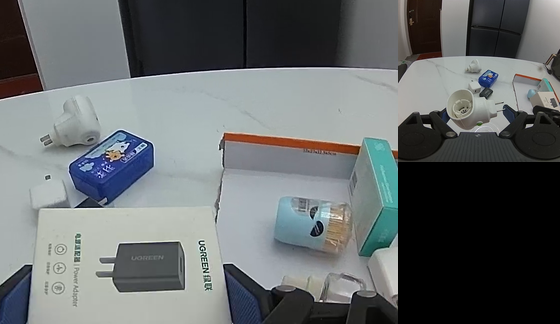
How far into the scene is the white charger box located at x=127, y=272, counting from the camera?
a: 483 mm b: 121 mm c: 61 mm d: 242 mm
-> b
What's the spatial distance between the white charger box located at x=127, y=272 and the pale blue toothpick holder located at x=312, y=227?
a: 240 mm b: 805 mm c: 439 mm d: 131 mm
-> a
how about the pale blue toothpick holder located at x=312, y=227, is it farther than 200 mm from the camera
a: No b: Yes
-> b
what is distance of point x=291, y=30 to the camera
a: 5341 mm b: 3403 mm c: 2168 mm d: 1381 mm
-> d
quick q: the teal box located at x=379, y=197 under 200 mm from the cam?
a: No b: Yes
-> a
Point x=175, y=286 is it farther from camera than point x=10, y=105?
a: Yes b: No
-> b
What is the distance between point x=175, y=286 and the teal box located at x=379, y=197, measured point to point?
a: 537 mm b: 252 mm c: 368 mm d: 784 mm
-> b
